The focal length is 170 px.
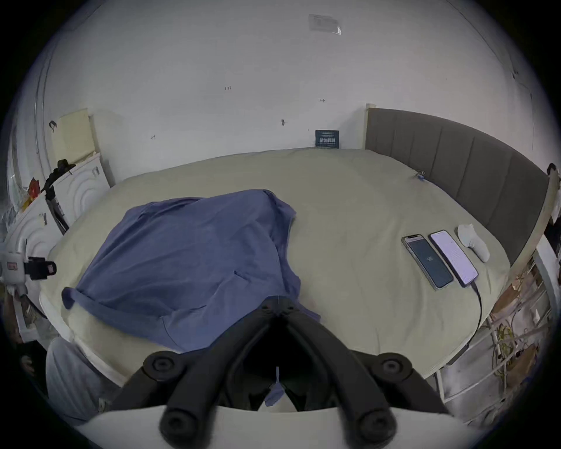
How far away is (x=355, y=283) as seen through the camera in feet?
0.797

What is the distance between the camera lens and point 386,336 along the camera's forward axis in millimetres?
166

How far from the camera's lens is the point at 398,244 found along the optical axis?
0.954 feet

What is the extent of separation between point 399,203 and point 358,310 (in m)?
0.356

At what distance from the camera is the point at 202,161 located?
96.6 centimetres

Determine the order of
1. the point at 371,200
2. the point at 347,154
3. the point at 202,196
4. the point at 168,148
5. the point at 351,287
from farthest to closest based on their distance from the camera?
the point at 168,148 > the point at 347,154 > the point at 202,196 > the point at 371,200 > the point at 351,287

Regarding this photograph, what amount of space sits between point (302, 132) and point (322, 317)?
3.673ft

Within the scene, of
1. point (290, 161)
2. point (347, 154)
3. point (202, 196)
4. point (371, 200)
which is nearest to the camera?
point (371, 200)

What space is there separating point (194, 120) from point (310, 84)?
808 millimetres

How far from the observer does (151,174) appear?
93.2 cm

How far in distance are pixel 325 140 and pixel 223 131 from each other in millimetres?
709

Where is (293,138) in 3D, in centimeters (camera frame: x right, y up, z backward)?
(8.8, 59.1, -104.5)

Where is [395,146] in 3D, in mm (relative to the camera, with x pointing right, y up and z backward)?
(602, 412, -670)

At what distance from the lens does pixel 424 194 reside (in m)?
0.417

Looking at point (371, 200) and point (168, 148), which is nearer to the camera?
point (371, 200)

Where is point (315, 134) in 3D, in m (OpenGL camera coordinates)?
(0.241, 0.626, -1.033)

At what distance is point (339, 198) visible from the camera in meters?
0.442

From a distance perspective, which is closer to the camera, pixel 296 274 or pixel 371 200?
pixel 296 274

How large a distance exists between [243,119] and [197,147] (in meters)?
0.379

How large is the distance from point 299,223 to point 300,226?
0.040 ft

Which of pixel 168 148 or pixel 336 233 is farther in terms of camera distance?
pixel 168 148

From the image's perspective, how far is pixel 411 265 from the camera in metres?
0.246

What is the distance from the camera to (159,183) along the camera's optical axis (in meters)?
0.711
